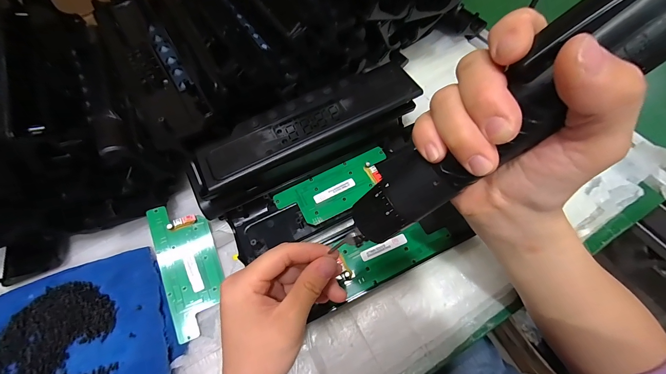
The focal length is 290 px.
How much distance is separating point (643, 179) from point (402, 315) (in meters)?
0.313

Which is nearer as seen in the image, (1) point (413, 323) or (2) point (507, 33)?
(2) point (507, 33)

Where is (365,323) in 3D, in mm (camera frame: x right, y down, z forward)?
(31, 128, 272)

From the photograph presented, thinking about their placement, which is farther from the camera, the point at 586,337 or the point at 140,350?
the point at 140,350

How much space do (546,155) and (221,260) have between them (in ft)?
0.964

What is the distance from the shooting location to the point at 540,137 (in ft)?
0.463

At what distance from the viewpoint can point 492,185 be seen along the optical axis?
0.163m

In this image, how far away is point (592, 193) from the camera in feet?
1.023

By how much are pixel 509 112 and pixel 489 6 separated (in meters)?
1.101

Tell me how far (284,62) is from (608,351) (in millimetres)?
382

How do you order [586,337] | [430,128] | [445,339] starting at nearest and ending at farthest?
1. [430,128]
2. [586,337]
3. [445,339]

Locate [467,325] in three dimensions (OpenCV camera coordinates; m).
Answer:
(0.125, 0.128, 0.269)

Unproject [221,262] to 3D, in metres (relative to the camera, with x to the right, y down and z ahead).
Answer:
(-0.119, 0.080, 0.309)

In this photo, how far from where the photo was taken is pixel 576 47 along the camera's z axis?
103 millimetres

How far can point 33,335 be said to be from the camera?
0.280 meters

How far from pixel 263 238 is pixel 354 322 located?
0.127 m

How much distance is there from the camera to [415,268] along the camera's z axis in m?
0.292

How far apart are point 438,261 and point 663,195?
0.264 metres

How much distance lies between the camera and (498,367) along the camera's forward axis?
39.4 cm

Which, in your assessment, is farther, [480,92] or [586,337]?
[586,337]

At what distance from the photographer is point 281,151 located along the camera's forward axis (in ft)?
0.962

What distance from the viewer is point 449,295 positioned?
0.281 meters

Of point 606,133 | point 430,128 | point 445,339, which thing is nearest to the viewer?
point 606,133
